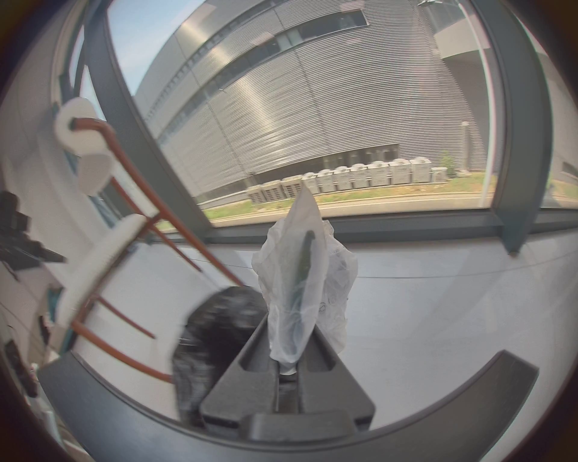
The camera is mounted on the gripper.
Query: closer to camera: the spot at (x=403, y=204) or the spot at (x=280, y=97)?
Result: the spot at (x=280, y=97)
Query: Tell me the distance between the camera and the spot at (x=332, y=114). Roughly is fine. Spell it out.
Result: thirty-seven centimetres
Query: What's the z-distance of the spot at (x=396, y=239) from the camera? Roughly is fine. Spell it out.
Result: forty-six centimetres
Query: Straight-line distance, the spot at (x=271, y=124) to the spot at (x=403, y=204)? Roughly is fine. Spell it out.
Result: fifty-two centimetres
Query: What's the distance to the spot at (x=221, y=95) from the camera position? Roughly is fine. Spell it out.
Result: forty centimetres
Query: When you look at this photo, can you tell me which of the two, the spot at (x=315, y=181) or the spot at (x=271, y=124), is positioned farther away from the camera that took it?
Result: the spot at (x=315, y=181)
